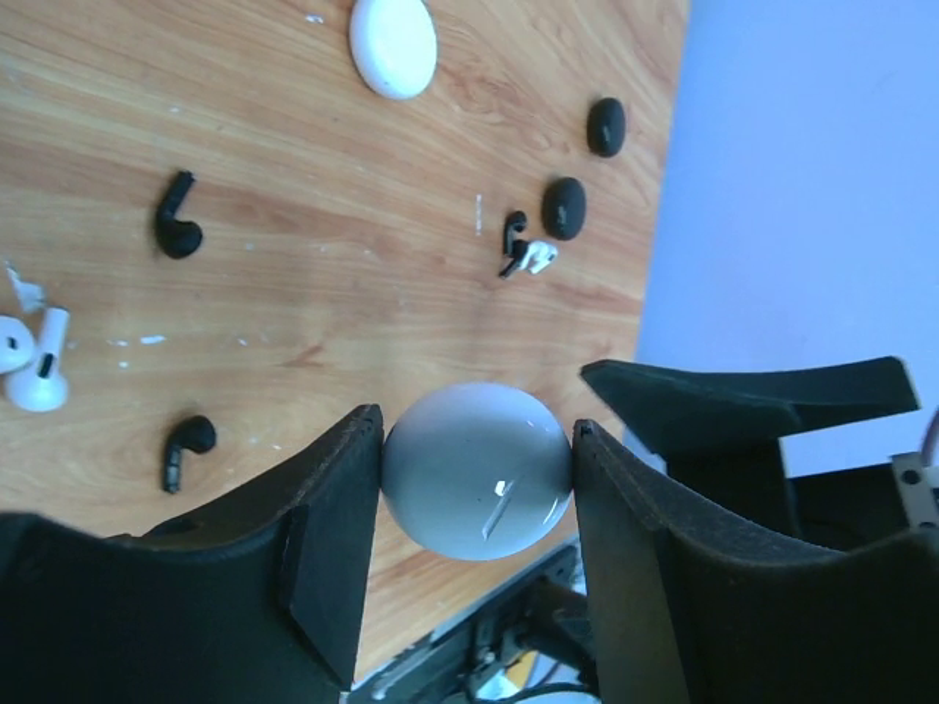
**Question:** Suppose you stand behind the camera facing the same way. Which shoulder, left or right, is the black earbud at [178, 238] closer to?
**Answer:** left

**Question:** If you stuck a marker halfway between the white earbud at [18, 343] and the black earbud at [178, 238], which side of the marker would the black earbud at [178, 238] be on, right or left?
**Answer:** right

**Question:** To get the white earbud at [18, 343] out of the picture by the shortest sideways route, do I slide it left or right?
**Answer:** left

